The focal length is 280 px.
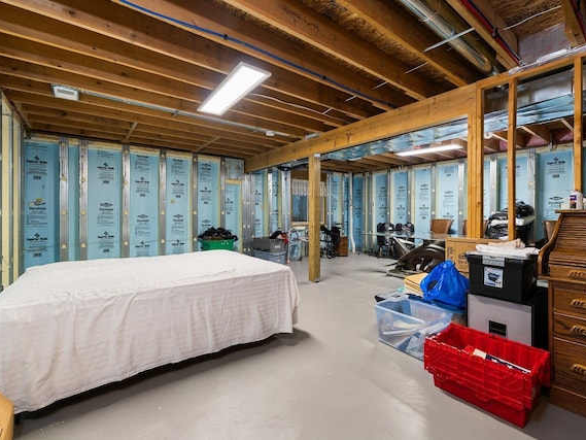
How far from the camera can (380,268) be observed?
21.8 ft

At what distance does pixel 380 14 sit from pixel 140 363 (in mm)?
3197

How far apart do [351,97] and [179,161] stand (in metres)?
4.20

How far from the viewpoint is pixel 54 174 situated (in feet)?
17.0

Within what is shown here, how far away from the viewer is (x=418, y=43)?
8.11 ft

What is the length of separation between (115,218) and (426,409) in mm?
5991

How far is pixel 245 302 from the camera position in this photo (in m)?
2.59

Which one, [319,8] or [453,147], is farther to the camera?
[453,147]

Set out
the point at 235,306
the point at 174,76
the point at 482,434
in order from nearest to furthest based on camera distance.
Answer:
the point at 482,434 < the point at 235,306 < the point at 174,76

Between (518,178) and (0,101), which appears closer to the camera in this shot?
(0,101)

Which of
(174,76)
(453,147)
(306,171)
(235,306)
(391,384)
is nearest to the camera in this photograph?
(391,384)

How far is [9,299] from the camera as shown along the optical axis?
5.81 feet

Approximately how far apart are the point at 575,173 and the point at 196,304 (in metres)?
3.32

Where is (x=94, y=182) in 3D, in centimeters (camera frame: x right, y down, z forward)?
(-385, -72, 549)

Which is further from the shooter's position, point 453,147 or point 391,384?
point 453,147

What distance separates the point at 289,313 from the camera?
283 cm

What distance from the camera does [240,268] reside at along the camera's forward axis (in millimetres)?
2783

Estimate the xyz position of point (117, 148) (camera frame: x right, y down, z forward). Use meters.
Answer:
(-3.52, -1.43, 5.68)

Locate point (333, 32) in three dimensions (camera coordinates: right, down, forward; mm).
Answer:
(353, -1644, 2466)

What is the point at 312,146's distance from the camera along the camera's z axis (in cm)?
532

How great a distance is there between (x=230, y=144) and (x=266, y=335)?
4.36 metres

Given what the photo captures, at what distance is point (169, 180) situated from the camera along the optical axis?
6262 millimetres

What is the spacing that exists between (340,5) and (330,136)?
2748mm
